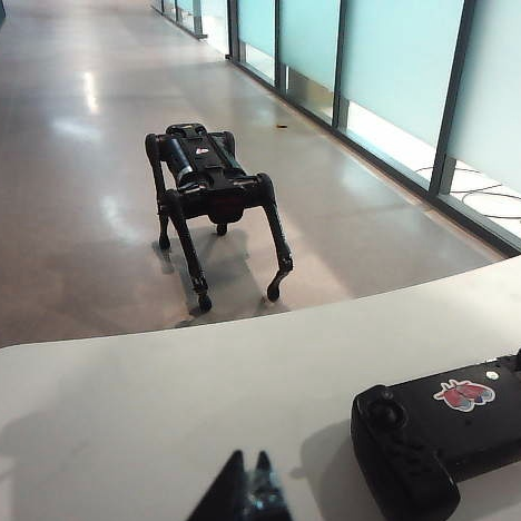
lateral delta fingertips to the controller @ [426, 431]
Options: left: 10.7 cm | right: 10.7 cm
right: 10.7 cm

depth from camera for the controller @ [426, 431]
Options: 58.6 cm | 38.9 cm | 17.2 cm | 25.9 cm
38.9 cm

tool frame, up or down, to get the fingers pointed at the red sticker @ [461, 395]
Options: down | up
down

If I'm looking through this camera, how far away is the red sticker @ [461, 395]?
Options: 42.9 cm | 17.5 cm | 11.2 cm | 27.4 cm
42.9 cm

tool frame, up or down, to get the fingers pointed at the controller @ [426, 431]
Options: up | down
down

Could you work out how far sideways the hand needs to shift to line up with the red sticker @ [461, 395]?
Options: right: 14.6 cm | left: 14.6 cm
right: 14.6 cm

